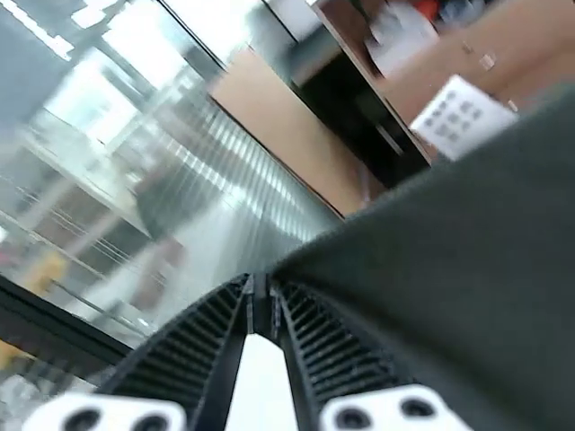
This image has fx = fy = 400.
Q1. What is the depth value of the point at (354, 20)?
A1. 216.9 centimetres.

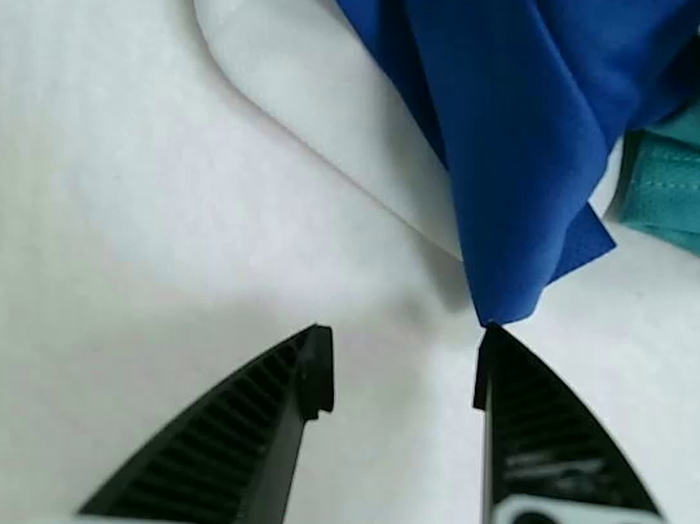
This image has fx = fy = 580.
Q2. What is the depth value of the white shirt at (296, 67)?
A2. 15.2 centimetres.

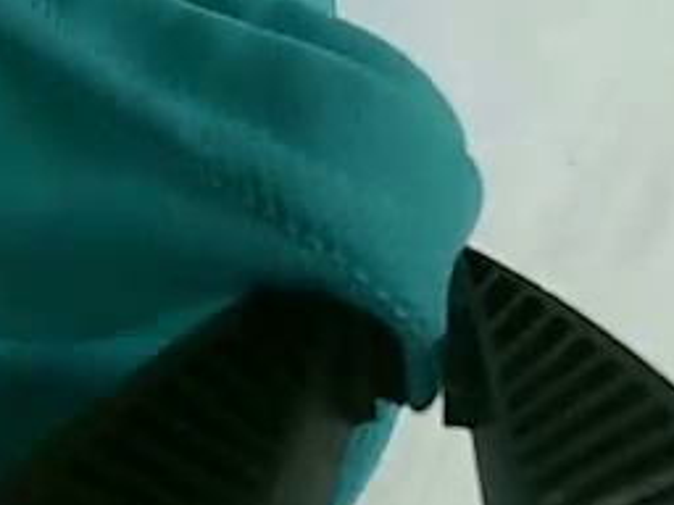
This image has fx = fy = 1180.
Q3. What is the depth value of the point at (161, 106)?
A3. 13.8 centimetres.

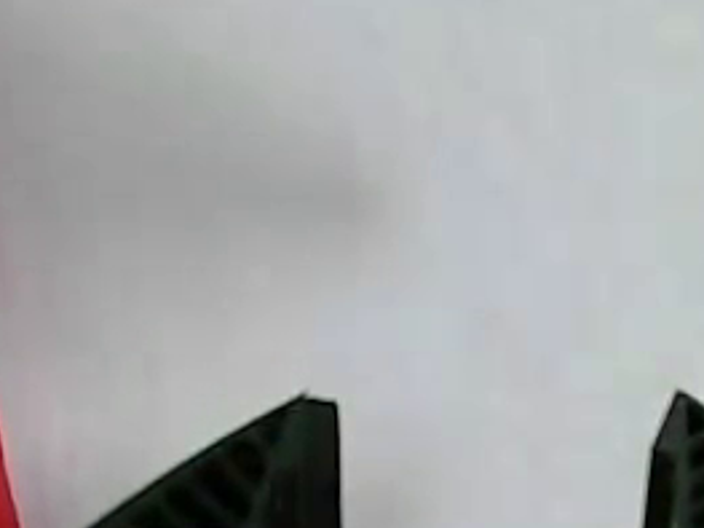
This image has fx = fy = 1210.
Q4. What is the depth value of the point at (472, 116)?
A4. 16.2 centimetres.

